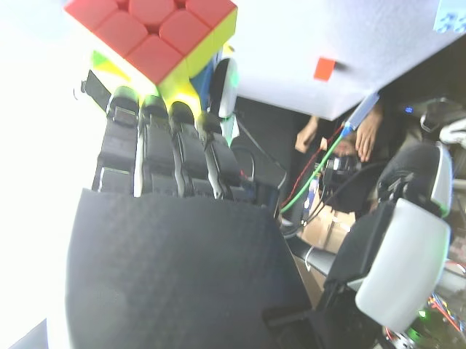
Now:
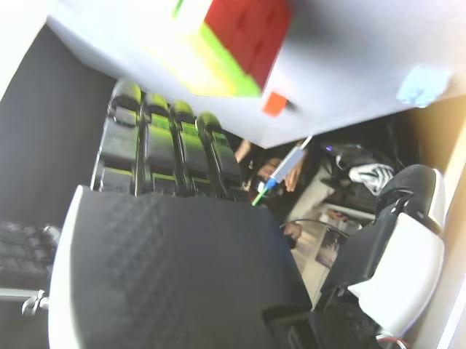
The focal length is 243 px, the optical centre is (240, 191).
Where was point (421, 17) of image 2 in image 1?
out of view
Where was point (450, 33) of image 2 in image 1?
out of view
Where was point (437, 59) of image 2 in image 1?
out of view
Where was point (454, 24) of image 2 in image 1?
out of view
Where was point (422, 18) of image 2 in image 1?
out of view
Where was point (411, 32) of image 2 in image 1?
out of view
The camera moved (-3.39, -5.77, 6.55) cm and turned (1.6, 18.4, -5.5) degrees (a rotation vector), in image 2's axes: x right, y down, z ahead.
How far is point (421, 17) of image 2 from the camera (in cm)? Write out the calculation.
Match in image 1: out of view, so can't triangulate
Depth ≈ 18.5 cm
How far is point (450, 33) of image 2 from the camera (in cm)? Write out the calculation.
Match in image 1: out of view, so can't triangulate
Depth ≈ 18.7 cm
